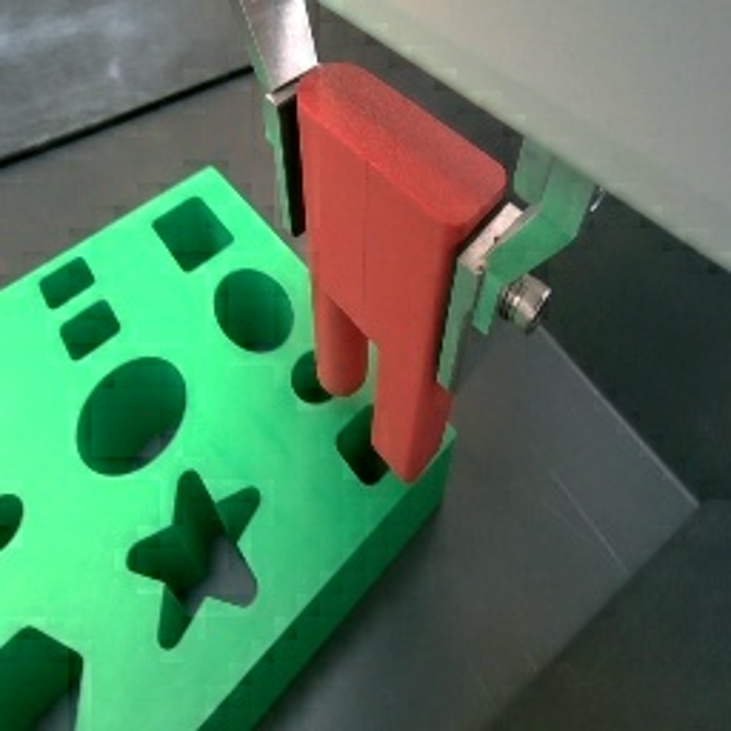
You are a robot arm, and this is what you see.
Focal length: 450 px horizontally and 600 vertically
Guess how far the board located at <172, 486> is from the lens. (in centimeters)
Approximately 19.6 centimeters.
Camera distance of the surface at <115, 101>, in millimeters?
441 millimeters, roughly.
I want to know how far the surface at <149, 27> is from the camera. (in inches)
The depth is 17.8 inches.
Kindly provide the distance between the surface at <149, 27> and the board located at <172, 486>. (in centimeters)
About 41.5 centimeters, straight-line.
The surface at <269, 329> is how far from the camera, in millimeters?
Estimated at 286 millimeters.
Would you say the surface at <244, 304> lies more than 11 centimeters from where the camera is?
Yep.
